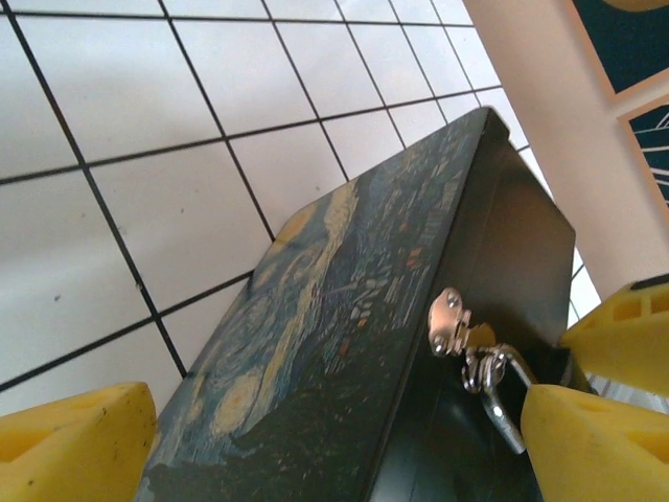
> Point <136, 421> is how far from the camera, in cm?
8.6 cm
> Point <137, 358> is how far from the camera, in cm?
23.6 cm
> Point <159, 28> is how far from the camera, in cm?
30.0 cm
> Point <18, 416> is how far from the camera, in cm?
7.3 cm
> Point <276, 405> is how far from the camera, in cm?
14.9 cm
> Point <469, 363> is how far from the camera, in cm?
12.7 cm
